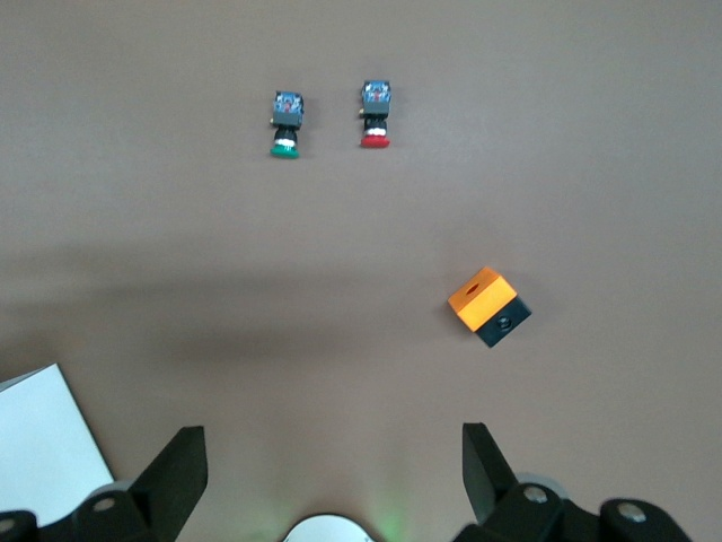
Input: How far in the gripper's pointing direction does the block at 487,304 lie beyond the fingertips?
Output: Still 0.380 metres.
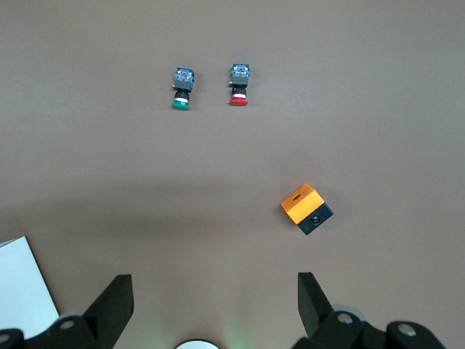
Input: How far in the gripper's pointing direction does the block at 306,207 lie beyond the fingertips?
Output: Still 0.386 metres.
